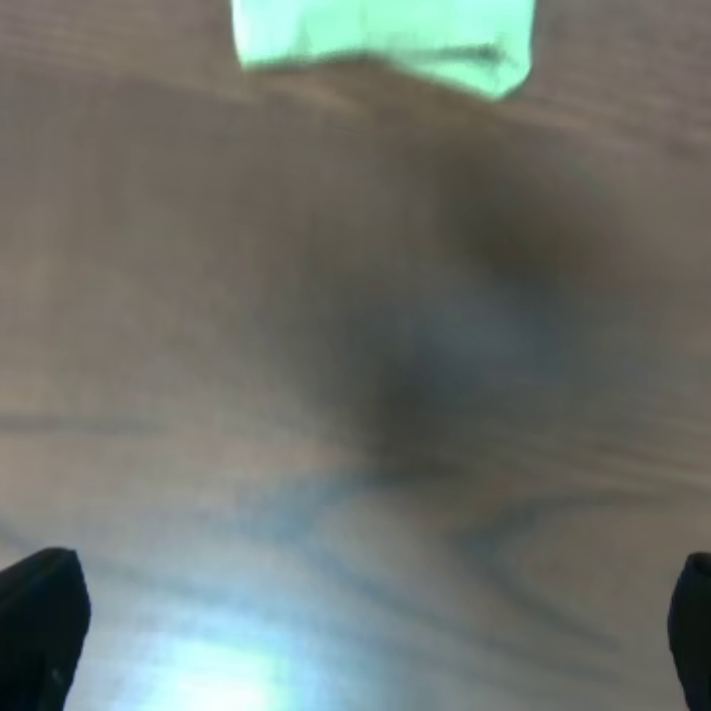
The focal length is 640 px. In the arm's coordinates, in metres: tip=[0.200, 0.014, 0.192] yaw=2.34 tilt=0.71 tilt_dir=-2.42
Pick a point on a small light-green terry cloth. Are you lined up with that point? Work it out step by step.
Small light-green terry cloth: pixel (453, 40)
Spot straight below the gripper: (351, 543)
Offset right in the picture ≈ 0.051 m
Offset up in the picture ≈ 0.268 m
Picture right, in the arm's axes = (cos(yaw), sin(yaw)) = (cos(2.34), sin(2.34)) = (-0.696, 0.718)
Picture up, in the arm's axes = (-sin(yaw), cos(yaw)) = (-0.718, -0.696)
Move = offset right × picture right + offset up × picture up = 0.051 × (-0.696, 0.718) + 0.268 × (-0.718, -0.696) = (-0.228, -0.150) m
Goal = tip + move = (0.200, 0.014) + (-0.228, -0.150) = (-0.028, -0.136) m
Length of the move = √((-0.228)² + (-0.150)²) = 0.273 m
Lined up (within 0.02 m)? 0.273 ≥ 0.02, so no
